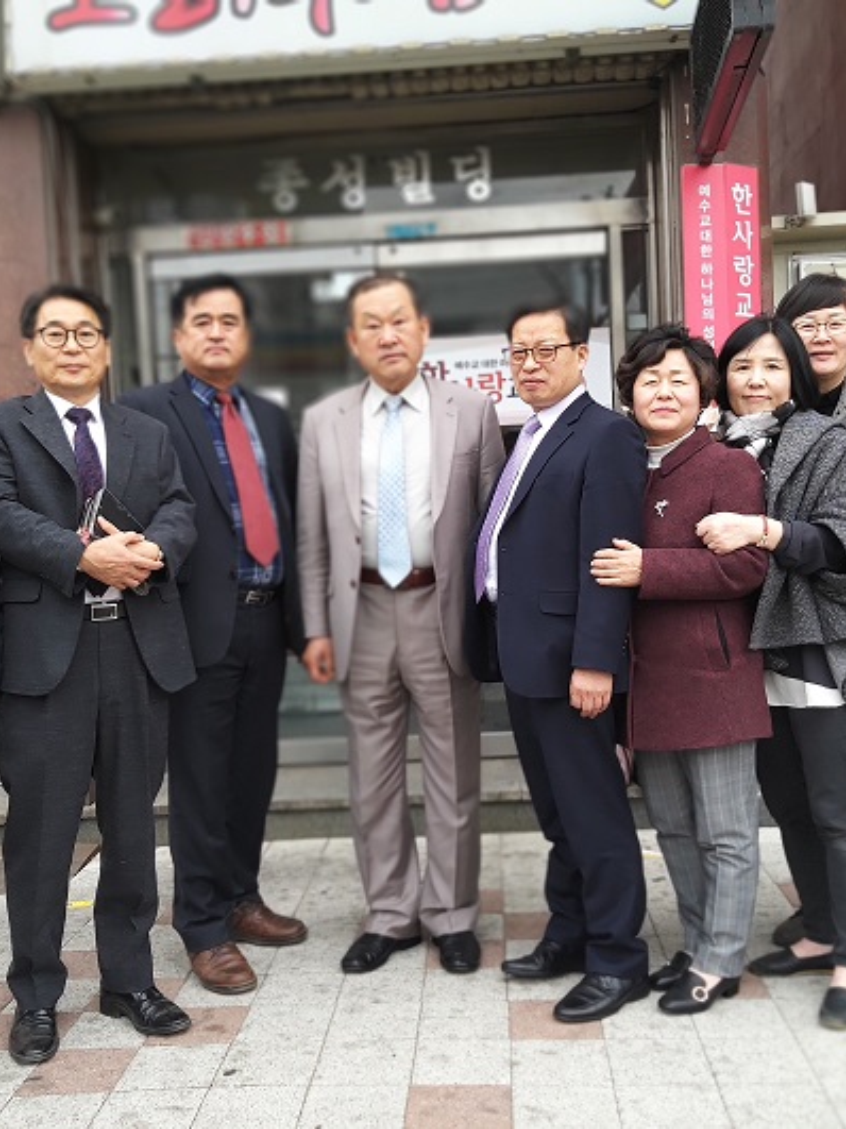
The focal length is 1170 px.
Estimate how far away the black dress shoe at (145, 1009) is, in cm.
274.2
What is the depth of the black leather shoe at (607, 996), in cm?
267.7
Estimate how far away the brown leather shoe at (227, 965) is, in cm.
295.6
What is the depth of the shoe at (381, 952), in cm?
303.0
